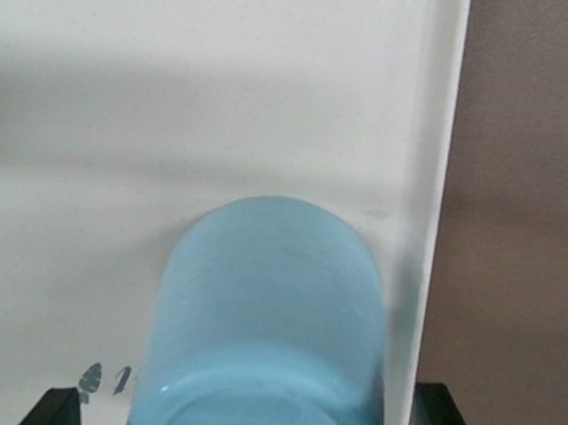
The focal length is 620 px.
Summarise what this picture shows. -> A light blue cup sits in a white tray with a raised edge, next to a brown surface, with dark gripper tips at the bottom of the view.
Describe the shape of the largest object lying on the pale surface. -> It is roughly cylindrical, with a rounded outline.
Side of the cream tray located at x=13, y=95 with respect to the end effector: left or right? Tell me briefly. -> Left, no doubt.
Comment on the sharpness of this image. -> Soft and slightly blurry.
